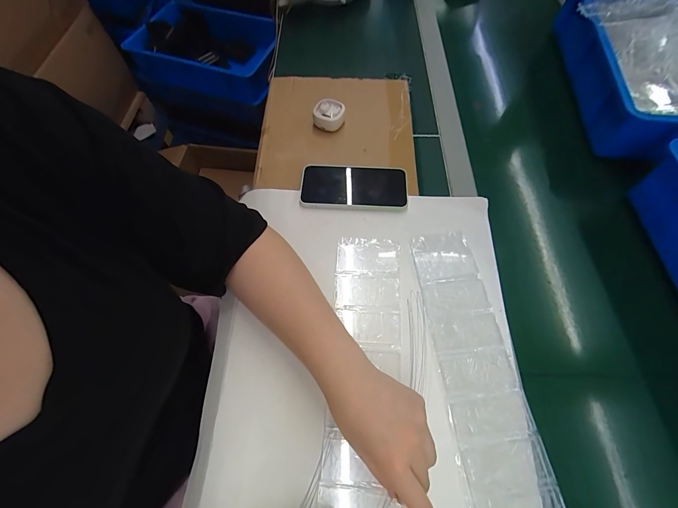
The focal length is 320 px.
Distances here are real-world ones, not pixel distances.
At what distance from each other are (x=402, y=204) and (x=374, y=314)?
0.548 feet

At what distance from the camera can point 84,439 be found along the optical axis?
0.724ft

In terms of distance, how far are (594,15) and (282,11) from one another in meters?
0.681

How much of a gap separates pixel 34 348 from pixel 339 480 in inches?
11.21

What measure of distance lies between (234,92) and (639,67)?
94.5 cm

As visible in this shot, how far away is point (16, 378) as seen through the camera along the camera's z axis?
0.624 feet

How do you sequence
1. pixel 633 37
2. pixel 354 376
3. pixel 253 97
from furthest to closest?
pixel 253 97
pixel 633 37
pixel 354 376

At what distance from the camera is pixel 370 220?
18.10 inches

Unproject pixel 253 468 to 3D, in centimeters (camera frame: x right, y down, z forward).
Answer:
(-8.7, 21.8, 32.4)

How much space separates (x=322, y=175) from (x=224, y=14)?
106.8cm

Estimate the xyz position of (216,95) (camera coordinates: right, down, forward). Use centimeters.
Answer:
(-38.9, -50.2, 101.0)

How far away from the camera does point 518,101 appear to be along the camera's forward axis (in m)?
1.085

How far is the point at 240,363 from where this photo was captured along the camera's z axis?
1.249 ft

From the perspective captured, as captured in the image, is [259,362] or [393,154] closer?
[259,362]

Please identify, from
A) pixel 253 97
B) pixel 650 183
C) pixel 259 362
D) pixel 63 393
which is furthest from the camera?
pixel 253 97

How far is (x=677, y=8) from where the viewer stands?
53.3 centimetres

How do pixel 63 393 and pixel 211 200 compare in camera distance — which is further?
pixel 211 200

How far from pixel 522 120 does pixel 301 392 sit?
1.155 m

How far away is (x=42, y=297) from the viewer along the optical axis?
0.199 metres

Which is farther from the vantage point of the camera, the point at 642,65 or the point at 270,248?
the point at 642,65

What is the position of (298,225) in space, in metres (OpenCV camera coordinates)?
(-0.060, -0.043, 0.471)

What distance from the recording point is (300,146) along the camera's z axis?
0.533 meters

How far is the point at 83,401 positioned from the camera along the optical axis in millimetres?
220
